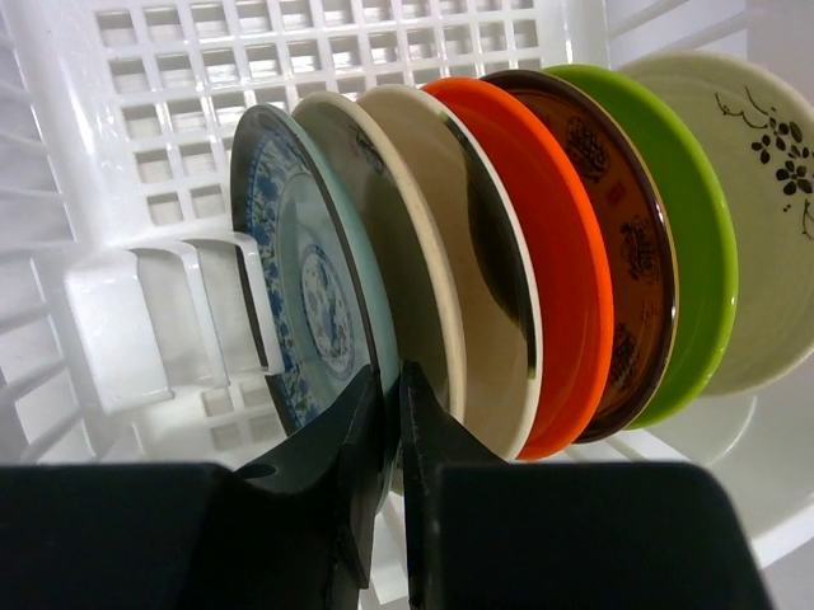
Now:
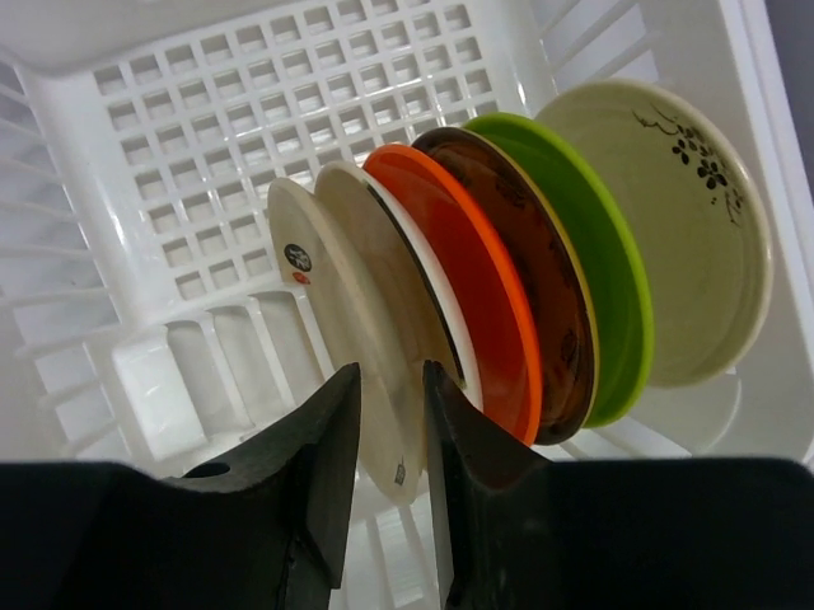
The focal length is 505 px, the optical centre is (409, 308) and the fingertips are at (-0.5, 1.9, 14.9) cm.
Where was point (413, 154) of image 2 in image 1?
[494, 93]
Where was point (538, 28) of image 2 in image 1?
out of view
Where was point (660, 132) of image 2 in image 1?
[743, 124]
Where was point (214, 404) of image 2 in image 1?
[171, 352]
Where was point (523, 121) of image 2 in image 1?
[619, 79]
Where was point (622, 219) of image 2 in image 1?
[725, 206]
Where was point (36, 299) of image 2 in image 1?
out of view
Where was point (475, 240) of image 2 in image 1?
[568, 207]
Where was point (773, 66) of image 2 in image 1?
out of view
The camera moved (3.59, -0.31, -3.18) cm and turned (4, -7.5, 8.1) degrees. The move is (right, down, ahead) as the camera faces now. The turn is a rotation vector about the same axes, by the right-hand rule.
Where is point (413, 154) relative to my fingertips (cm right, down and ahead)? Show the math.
Same point in image 1: (494, 93)
Lens distortion: small
With the camera's turn undone = (494, 93) rotated by (-4, 7.5, -8.1) degrees = (531, 114)
Parallax in x = 531 - 413 = 118 px
Pixels from centre = 531 - 409 = 122 px
Depth = (focal length * move right - pixels from centre * move ahead) / parallax = (505 * 3.59 - 122 * (-3.18)) / 118 = (1812.95 - (-387.96)) / 118 = 2200.91 / 118 = 18.7 cm
Right of the camera = (x - centre x) * depth / focal length = (413 - 409) * 18.7 / 505 = 0.1 cm
Down from the camera = (y - centre y) * depth / focal length = (154 - 308) * 18.7 / 505 = -5.7 cm
From the fingertips = (right, down, depth) - fingertips = (0.1, -5.7, 18.7) - (-0.5, 1.9, 14.9) = (0.6, -7.6, 3.8) cm
Between the fingers? no
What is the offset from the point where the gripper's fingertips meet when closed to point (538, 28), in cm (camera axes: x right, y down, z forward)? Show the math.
Same point in image 1: out of view, so can't triangulate
Depth ~ 29.7 cm
Right of the camera ~ 7.7 cm
Down from the camera ~ -16.7 cm
From the fingertips = (right, down, depth) - fingertips = (7.7, -16.7, 29.7) - (-0.5, 1.9, 14.9) = (8.2, -18.6, 14.8) cm
Between the fingers? no
